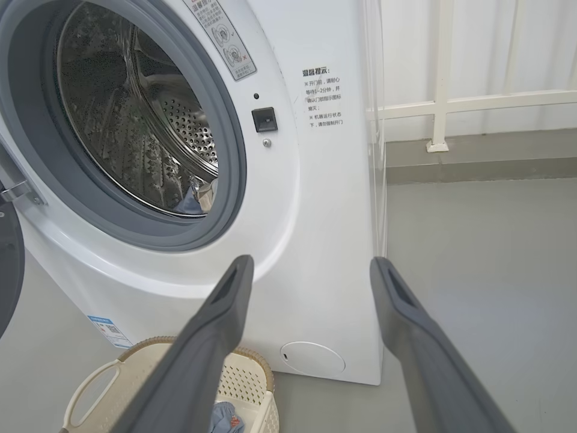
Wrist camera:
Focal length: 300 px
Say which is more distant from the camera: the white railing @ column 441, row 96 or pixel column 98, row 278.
the white railing @ column 441, row 96

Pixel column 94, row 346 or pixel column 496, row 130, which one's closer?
pixel column 94, row 346

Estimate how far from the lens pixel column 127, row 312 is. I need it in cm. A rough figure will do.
approx. 53cm

